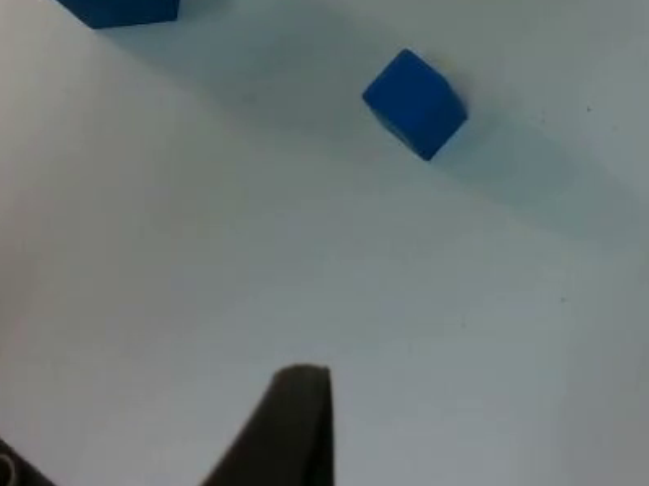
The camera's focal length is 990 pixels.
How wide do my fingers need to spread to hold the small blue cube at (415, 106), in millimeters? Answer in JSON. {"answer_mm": 41}
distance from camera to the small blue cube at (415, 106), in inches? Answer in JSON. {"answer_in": 15.9}
